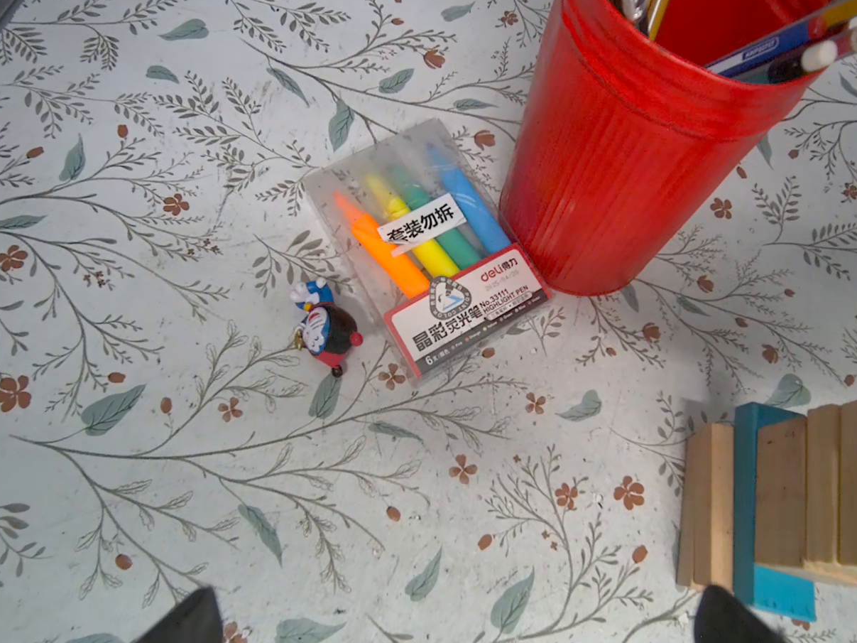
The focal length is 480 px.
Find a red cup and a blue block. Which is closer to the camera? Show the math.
Red cup: at (638, 130), depth ≈ 18.5 cm
Blue block: at (776, 592), depth ≈ 21.3 cm
Comparison: 18.5 < 21.3
Closer to the camera: red cup
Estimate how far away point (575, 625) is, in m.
0.24
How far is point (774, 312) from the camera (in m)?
0.31
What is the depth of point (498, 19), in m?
0.37
